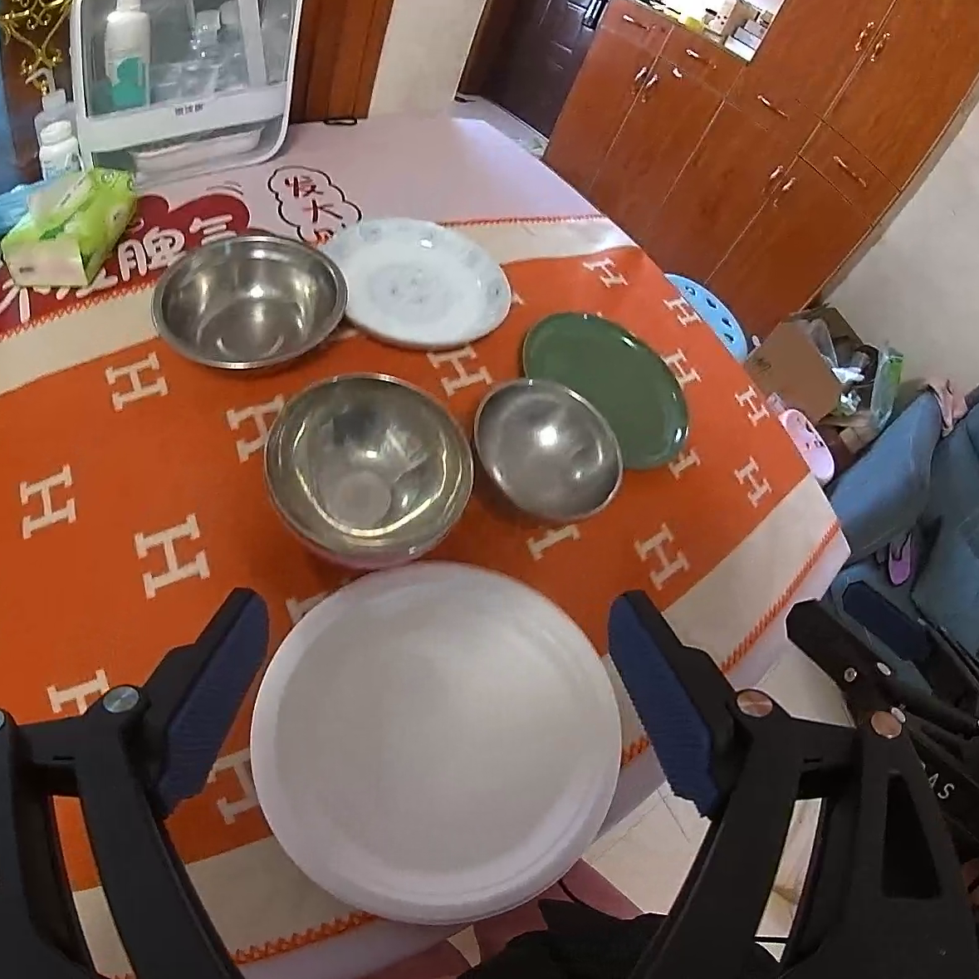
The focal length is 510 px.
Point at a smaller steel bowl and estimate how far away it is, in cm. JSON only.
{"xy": [549, 448], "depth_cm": 36.4}
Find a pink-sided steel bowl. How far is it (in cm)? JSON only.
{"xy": [368, 469], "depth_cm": 32.3}
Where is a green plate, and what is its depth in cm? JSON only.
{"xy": [607, 390], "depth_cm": 45.5}
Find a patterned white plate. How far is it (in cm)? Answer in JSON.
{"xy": [420, 282], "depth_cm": 46.7}
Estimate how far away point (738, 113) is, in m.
1.253
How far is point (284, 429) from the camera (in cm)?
29.1
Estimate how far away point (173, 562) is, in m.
0.293
